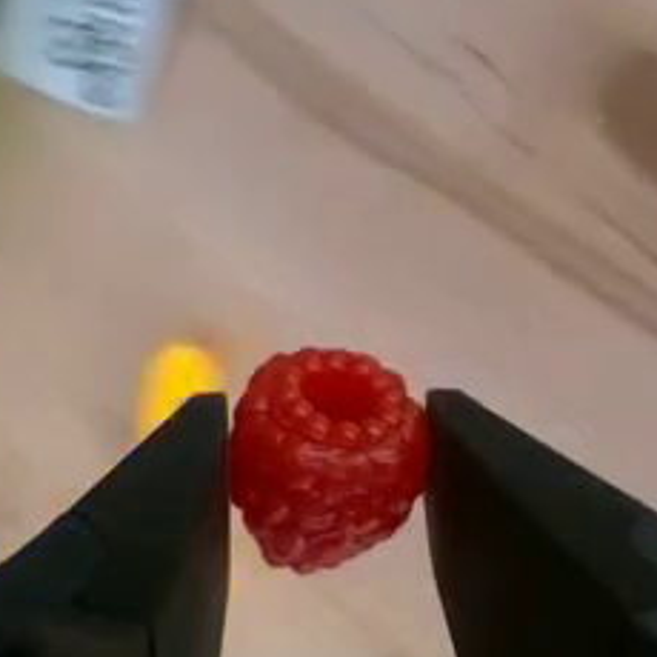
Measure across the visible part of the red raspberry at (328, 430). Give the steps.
True size ≈ 2.5 cm
Edge pixels: (328, 349), (328, 567)
Size in the image = 567 - 349 = 218 px
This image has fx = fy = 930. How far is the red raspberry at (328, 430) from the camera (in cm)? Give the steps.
Distance from the camera = focal length × true size / size in the image = 930 × 2.5 / 218 = 10.7 cm
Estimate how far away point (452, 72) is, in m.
0.16
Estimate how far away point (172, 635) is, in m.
0.07
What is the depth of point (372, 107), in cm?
16.5
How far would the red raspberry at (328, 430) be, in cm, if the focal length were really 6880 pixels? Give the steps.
Distance from the camera = focal length × true size / size in the image = 6880 × 2.5 / 218 = 78.9 cm
